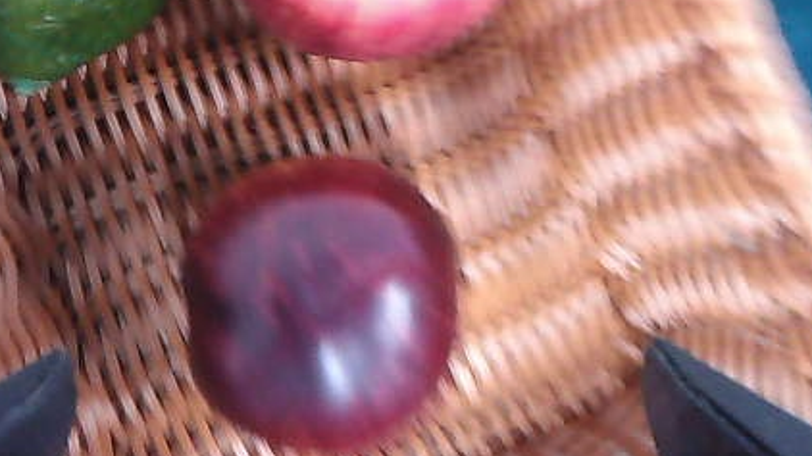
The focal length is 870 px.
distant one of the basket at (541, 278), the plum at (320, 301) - The basket.
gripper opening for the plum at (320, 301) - 5 cm.
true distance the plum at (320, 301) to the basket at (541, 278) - 9 cm.
